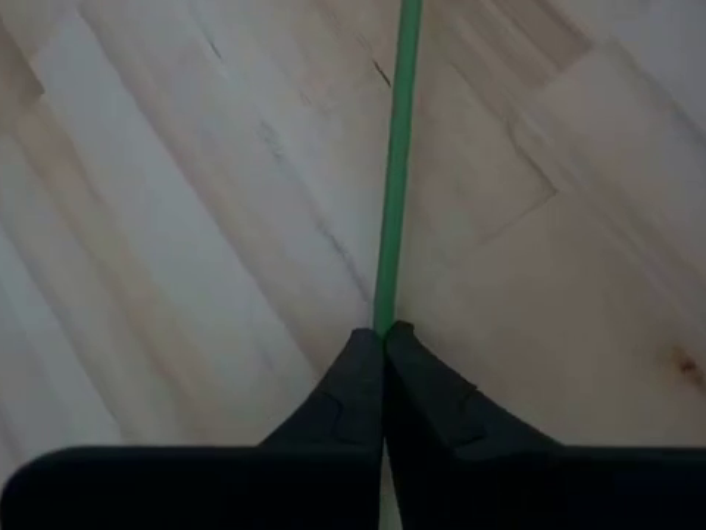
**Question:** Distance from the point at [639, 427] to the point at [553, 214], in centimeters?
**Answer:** ~4.4 cm

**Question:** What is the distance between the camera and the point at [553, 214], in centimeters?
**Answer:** I'd estimate 9.8 cm.

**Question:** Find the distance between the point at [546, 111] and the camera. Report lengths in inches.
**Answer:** The point at [546, 111] sits about 3.9 in away.

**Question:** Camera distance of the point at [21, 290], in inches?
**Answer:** It's about 5.3 in away.

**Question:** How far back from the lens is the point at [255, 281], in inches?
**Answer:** Estimated at 4.5 in.

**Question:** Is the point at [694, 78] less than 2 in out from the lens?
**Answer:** nope

